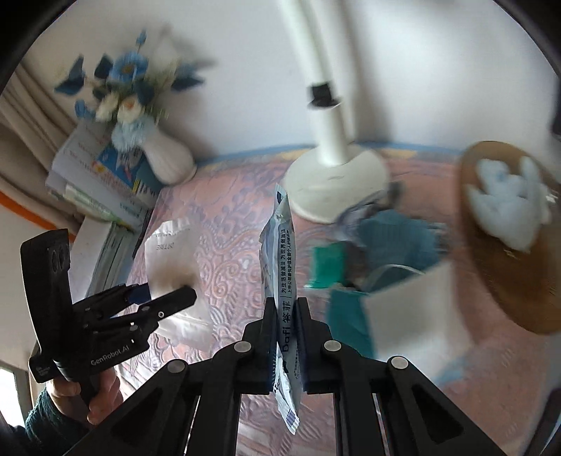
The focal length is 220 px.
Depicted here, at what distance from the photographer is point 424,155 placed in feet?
0.91

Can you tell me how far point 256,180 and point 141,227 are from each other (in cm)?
33.0

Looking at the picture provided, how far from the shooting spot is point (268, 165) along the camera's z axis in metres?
0.36

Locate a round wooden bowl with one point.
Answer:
(491, 274)

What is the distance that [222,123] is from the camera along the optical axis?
36.8 centimetres

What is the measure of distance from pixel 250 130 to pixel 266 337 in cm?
39.7

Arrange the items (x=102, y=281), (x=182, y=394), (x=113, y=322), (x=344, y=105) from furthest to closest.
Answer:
(x=102, y=281)
(x=344, y=105)
(x=113, y=322)
(x=182, y=394)

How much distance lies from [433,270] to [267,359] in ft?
0.48

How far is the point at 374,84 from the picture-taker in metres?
0.23

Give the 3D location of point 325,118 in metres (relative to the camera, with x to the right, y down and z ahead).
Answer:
(0.054, -0.164, 0.235)

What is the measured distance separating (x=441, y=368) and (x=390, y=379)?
14.3 centimetres

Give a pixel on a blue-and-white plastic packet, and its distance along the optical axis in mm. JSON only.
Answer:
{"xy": [282, 267], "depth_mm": 109}

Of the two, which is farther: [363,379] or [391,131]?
[391,131]

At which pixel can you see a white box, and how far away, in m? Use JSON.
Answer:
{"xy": [414, 316], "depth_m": 0.146}

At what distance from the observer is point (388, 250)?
0.599 ft

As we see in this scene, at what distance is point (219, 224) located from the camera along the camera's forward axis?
33.9cm

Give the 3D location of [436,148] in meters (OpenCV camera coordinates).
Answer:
(0.269, -0.174, 0.277)

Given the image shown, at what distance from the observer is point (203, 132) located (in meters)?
0.39

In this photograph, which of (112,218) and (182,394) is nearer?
(182,394)

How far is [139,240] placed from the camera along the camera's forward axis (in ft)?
1.41
